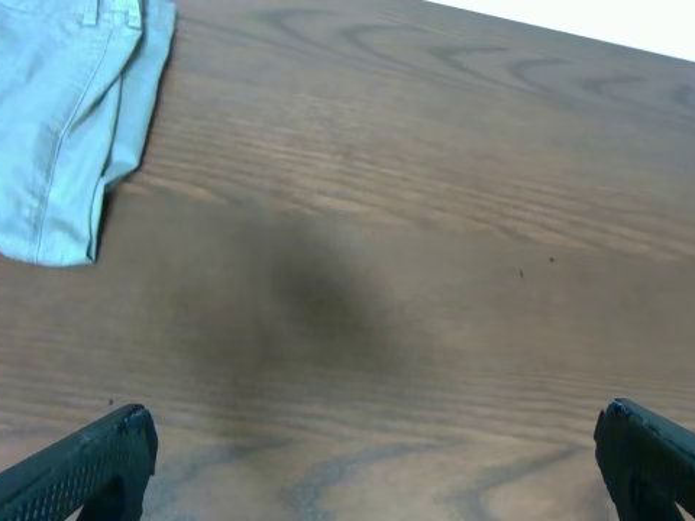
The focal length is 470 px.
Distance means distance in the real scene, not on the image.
The straight-line distance between pixel [627, 501] and pixel [268, 320] is 29 cm.
The distance between the lens and pixel [157, 51] is 44 cm.
Of pixel [627, 501] and pixel [630, 282], the one sitting further away is pixel [630, 282].
Pixel [268, 320] is at a depth of 35 cm.
As for pixel [478, 459] and pixel [359, 262], the farther away is pixel [359, 262].
Relative to the camera, pixel [10, 272] sits at a depth of 33 cm.
